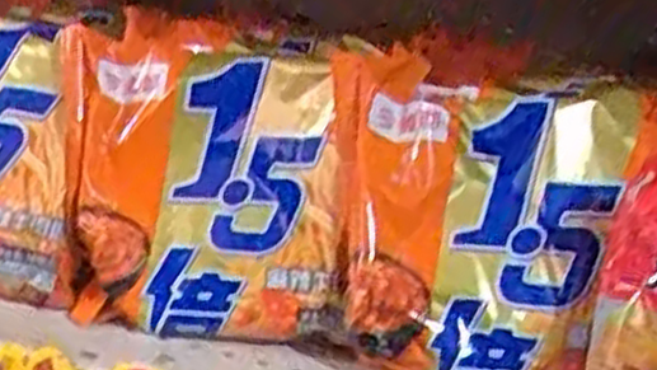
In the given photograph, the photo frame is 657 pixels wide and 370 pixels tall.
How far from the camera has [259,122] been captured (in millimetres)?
529

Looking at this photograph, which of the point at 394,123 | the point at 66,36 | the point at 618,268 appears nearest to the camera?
the point at 618,268

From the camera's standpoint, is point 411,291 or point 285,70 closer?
point 411,291

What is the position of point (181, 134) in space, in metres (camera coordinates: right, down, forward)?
(-0.076, -0.026, 0.517)

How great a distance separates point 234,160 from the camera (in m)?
0.52

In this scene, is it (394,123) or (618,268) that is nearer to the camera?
(618,268)

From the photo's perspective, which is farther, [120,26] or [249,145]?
[120,26]

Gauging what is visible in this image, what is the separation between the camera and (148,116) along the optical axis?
51.9 centimetres

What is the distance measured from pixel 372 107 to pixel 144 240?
0.440 ft

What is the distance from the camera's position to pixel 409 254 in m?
0.48

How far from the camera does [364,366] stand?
1.578 ft

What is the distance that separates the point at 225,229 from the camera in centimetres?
50.8

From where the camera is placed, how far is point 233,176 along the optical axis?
51.8 cm

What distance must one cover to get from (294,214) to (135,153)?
0.284ft

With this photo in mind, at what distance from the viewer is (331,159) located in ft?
1.65

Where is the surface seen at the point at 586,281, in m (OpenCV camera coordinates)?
(0.116, 0.043, 0.459)

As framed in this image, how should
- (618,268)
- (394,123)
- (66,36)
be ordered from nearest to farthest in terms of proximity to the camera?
(618,268) → (394,123) → (66,36)

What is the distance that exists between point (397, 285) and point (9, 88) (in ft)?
0.80

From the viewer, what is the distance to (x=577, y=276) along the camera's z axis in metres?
0.46

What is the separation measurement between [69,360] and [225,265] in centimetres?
8.9

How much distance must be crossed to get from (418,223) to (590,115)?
0.10 m

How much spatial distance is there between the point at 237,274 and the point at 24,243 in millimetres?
112

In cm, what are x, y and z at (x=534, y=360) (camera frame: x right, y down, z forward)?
(9.3, 8.0, 46.3)
